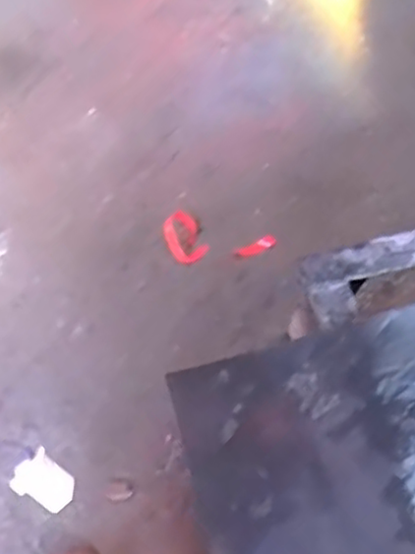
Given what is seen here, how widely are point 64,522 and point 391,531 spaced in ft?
1.502

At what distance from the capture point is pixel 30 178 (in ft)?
3.192

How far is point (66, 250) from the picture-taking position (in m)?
0.904

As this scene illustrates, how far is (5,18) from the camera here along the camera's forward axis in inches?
43.18

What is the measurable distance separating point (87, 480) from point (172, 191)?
15.07 inches

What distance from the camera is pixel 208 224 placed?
35.01 inches

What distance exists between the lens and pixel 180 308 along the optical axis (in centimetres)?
83.6

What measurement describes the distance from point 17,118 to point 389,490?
0.827 meters

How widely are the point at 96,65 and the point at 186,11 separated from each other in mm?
169

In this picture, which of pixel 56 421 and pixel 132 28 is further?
pixel 132 28

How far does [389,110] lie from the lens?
3.047 feet

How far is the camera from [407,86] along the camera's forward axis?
37.05 inches

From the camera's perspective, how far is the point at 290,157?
3.022ft

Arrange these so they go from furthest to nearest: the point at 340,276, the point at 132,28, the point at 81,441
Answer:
the point at 132,28 → the point at 81,441 → the point at 340,276

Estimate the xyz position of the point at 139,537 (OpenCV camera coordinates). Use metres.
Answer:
(-0.070, 0.270, 0.731)

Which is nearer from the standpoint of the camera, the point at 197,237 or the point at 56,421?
the point at 56,421

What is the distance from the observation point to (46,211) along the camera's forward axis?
93.8cm

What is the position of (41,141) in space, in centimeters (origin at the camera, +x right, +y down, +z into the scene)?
(-23.5, -19.3, 100.0)

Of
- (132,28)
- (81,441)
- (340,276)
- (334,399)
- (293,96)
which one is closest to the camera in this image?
(334,399)

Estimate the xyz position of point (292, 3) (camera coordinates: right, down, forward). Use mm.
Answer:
(132, -425, 1067)

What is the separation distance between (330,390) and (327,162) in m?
0.548

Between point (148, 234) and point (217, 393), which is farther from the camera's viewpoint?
point (148, 234)

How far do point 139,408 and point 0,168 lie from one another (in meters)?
0.419
